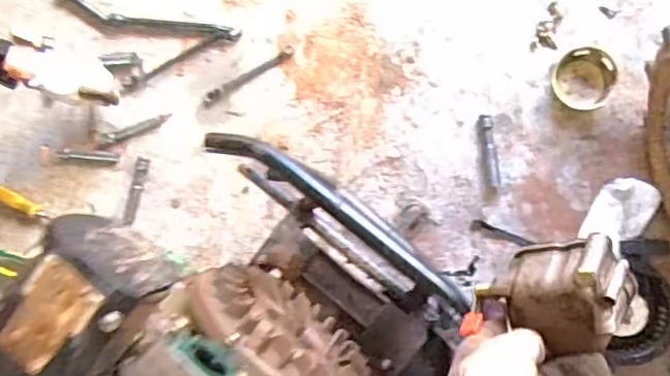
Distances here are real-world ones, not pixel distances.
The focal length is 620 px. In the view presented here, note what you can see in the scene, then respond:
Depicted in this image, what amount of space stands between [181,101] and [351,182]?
0.360 meters

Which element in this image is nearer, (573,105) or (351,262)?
(351,262)

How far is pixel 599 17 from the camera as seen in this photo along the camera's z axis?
3.481 feet

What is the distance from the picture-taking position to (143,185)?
1208mm

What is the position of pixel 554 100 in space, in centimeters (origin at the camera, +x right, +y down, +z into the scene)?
(37.4, -14.9, 106.4)

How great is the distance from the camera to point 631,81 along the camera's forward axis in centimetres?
104.6

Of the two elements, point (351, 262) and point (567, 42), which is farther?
point (567, 42)

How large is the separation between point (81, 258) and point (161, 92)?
2.603 feet

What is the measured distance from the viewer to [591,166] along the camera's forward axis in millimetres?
1060

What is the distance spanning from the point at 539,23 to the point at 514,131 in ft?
0.626

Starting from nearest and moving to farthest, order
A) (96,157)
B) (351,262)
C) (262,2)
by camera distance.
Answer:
(351,262) → (262,2) → (96,157)

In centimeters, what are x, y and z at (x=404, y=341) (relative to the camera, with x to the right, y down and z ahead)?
(8.8, 19.3, 78.4)

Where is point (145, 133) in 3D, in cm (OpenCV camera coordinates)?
(-36.4, -10.4, 119.8)

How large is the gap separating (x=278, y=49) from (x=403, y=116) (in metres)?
0.266

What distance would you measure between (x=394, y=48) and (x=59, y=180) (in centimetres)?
72.0

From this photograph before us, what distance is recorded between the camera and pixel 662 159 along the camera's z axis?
3.257ft

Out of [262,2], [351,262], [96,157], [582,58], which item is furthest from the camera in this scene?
[96,157]

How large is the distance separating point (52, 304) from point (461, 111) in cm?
80.6

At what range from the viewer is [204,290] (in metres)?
0.625

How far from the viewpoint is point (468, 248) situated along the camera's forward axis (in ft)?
3.625

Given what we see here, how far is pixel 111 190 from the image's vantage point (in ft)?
4.234

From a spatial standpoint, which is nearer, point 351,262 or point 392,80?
point 351,262

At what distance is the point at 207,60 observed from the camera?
3.903 ft
